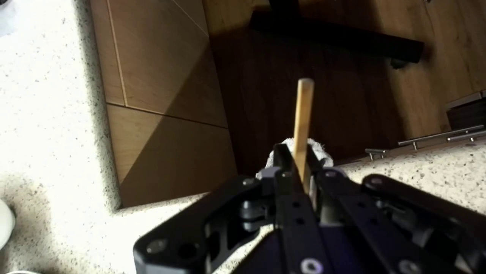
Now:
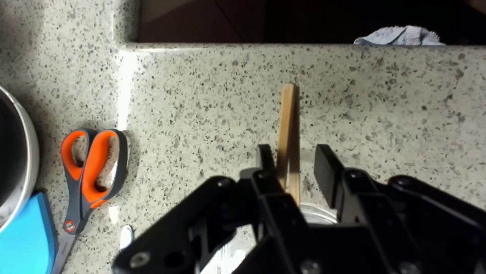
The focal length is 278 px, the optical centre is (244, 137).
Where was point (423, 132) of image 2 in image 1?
hidden
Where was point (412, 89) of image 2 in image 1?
hidden
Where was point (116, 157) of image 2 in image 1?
out of view
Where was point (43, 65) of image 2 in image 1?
[59, 243]
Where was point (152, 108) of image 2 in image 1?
hidden
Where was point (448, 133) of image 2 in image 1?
hidden
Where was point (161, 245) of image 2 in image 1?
on the gripper
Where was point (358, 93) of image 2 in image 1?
hidden
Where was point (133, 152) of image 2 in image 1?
out of view
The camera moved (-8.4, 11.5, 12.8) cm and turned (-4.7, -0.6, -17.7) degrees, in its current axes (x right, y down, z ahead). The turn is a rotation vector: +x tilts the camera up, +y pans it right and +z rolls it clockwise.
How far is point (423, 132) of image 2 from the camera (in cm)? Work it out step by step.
In image 1: hidden, so can't triangulate
Depth ≈ 21.4 cm
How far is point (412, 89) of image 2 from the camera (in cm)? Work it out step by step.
In image 1: hidden, so can't triangulate
Depth ≈ 21.8 cm
